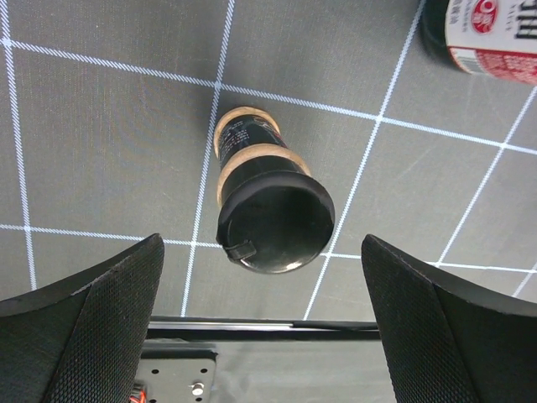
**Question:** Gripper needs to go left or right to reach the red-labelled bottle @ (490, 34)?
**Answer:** Right, as far as I can tell.

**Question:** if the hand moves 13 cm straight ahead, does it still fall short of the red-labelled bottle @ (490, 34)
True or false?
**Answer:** False.

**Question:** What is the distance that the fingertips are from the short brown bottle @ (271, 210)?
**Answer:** The gap is 4.5 cm.

